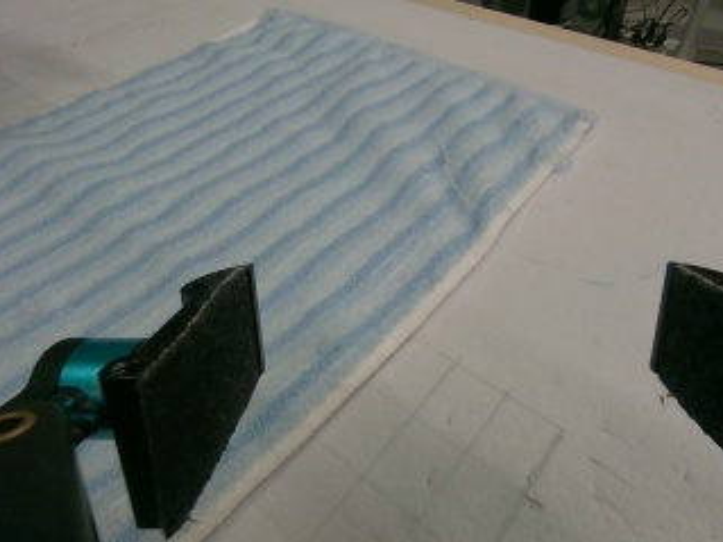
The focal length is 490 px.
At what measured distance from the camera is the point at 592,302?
177 mm

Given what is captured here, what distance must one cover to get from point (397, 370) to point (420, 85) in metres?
0.203

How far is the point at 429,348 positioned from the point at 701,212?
0.143 m

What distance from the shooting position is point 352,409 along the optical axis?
15.7cm

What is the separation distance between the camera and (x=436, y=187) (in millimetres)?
230

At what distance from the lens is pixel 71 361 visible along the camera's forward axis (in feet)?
0.256

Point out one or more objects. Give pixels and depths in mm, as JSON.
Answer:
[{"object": "towel", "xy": [207, 171], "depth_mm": 251}]

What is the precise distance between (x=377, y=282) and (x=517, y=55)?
22.2cm

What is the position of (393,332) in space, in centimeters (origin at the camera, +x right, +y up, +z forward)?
(1.2, -2.2, 17.5)

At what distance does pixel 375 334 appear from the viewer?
6.90 inches

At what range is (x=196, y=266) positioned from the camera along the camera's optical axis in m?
0.205

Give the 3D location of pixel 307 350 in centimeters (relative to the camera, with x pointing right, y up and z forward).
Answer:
(-1.8, -2.7, 17.3)

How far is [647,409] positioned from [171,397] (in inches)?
5.53

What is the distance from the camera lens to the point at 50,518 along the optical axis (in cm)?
4.7

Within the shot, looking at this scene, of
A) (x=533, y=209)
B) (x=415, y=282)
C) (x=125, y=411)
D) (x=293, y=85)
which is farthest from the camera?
(x=293, y=85)

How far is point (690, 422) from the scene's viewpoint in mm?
142

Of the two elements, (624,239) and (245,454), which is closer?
(245,454)

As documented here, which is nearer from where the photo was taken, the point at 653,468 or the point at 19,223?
the point at 653,468
